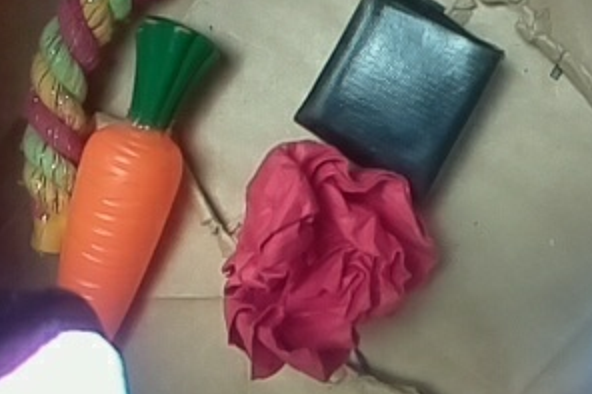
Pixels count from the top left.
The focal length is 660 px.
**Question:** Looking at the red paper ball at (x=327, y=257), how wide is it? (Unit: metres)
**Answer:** 0.05 m.

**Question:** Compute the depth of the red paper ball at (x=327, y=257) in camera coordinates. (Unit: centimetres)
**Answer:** 16 cm.

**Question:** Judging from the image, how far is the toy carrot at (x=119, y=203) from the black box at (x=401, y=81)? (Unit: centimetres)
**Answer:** 9 cm.

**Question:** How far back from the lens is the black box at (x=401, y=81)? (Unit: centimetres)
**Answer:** 18 cm.

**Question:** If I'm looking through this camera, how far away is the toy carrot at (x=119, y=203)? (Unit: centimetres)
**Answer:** 19 cm.

